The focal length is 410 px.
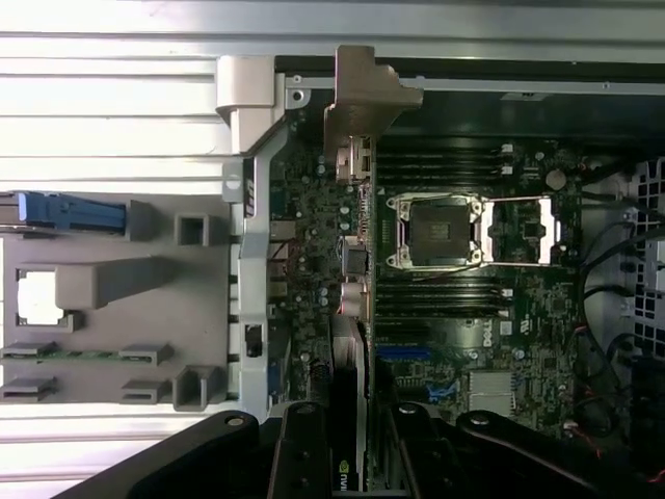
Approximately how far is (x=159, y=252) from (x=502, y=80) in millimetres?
330

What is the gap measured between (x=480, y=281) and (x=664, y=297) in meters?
0.167

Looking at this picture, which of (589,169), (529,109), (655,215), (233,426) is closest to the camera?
(233,426)

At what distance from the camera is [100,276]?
267 millimetres

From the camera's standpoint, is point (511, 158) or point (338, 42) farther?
point (338, 42)

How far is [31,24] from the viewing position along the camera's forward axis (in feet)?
1.309

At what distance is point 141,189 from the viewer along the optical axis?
1.328 ft

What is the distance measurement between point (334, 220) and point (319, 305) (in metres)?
0.082

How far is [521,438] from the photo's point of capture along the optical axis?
93mm

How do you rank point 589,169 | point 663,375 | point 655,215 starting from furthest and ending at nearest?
point 589,169, point 655,215, point 663,375

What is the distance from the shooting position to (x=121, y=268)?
30.1 centimetres

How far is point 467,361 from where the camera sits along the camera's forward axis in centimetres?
40.1

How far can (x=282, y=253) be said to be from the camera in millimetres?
363

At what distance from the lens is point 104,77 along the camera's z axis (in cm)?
40.1

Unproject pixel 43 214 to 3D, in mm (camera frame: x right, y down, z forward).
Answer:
(-180, -25, 252)

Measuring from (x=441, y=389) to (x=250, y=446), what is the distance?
33.7cm

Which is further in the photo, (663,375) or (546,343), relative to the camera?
(546,343)

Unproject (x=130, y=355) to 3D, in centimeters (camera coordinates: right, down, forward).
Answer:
(-18.8, 9.4, 37.9)

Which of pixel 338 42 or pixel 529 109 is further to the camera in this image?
pixel 338 42

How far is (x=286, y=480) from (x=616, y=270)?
17.99 inches

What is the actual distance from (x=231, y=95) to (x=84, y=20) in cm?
28.2

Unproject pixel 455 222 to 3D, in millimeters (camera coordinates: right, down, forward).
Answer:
(119, -30, 393)

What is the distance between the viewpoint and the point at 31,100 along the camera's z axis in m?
0.400
